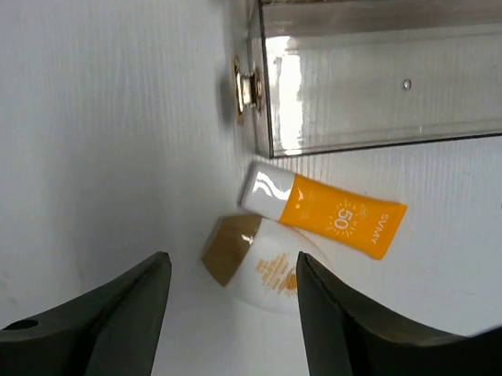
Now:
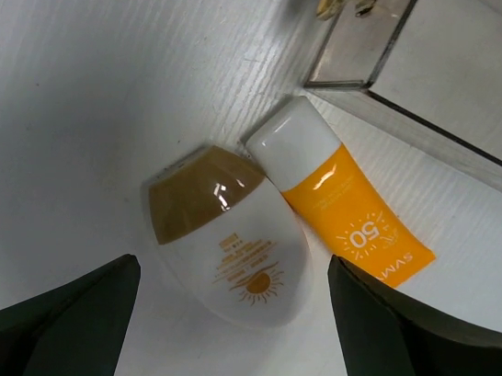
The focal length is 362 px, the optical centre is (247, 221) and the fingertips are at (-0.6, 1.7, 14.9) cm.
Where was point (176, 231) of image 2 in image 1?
[228, 274]
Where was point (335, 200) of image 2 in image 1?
[310, 209]
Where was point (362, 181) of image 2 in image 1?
[321, 189]
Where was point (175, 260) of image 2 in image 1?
[238, 292]
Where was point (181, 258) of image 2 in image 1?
[240, 289]
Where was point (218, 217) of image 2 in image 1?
[246, 255]
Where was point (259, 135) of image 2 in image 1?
[245, 197]
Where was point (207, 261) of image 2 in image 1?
[255, 283]
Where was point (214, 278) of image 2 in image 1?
[264, 291]
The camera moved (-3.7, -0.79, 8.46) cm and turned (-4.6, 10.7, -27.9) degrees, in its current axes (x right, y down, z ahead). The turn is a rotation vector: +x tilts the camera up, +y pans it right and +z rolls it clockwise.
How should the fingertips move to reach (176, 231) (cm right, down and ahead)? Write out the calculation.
Same point in image 1: (228, 274)
Lens distortion: small
Without the rotation = (228, 274) rotated by (4.6, -10.7, 27.9) degrees = (145, 215)
Disparity in x = 145 - 176 = -31 px
Pixels from centre = 145 - 247 = -102 px
Depth = (focal length * move right - pixels from centre * move ahead) / disparity = (362 * (-3.7) - (-102) * 8.46) / (-31) = (-1339.4 - (-862.92)) / (-31) = -476.48 / (-31) = 15.4 cm
Right of the camera = (x - centre x) * depth / focal length = (176 - 247) * 15.4 / 362 = -3.0 cm
Down from the camera = (y - centre y) * depth / focal length = (231 - 221) * 15.4 / 362 = 0.4 cm
Offset = (right, down, depth) - fingertips = (-3.0, 0.4, 15.4) - (-0.6, 1.7, 14.9) = (-2.4, -1.3, 0.5) cm
Would closing now pinch that exact spot? maybe
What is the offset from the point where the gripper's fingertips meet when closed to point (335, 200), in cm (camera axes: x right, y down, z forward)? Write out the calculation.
Same point in image 1: (310, 209)
Lens distortion: small
Without the rotation = (310, 209) rotated by (4.6, -10.7, 27.9) degrees = (250, 196)
Disparity in x = 250 - 335 = -85 px
Pixels from centre = 250 - 247 = 3 px
Depth = (focal length * move right - pixels from centre * move ahead) / disparity = (362 * (-3.7) - 3 * 8.46) / (-85) = (-1339.4 - 25.38) / (-85) = -1364.78 / (-85) = 16.1 cm
Right of the camera = (x - centre x) * depth / focal length = (335 - 247) * 16.1 / 362 = 3.9 cm
Down from the camera = (y - centre y) * depth / focal length = (200 - 221) * 16.1 / 362 = -0.9 cm
Offset = (right, down, depth) - fingertips = (3.9, -0.9, 16.1) - (-0.6, 1.7, 14.9) = (4.5, -2.6, 1.2) cm
Would closing now pinch that exact spot? no
